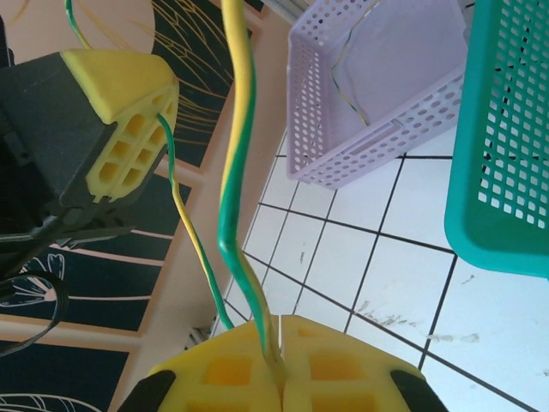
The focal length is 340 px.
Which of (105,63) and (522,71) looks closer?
(105,63)

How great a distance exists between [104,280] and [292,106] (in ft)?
1.517

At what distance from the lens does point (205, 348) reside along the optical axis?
0.237 feet

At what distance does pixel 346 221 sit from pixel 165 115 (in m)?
0.349

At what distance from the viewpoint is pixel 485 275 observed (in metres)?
0.303

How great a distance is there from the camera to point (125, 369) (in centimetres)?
66.9

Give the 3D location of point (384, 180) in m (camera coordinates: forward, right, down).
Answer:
(0.432, 0.141, -0.037)

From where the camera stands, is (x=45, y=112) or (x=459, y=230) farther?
(x=459, y=230)

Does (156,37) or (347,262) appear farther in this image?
(156,37)

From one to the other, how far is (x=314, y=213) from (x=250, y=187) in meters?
0.210

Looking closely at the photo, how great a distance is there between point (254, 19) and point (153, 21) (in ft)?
0.679

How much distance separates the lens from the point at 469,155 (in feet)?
0.785

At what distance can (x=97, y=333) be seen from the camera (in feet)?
2.076

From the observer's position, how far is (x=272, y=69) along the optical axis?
0.731m

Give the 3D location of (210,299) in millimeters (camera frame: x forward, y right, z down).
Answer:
(738, -139, 195)

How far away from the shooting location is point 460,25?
31.3 cm

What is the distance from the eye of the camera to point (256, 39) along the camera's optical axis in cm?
71.0
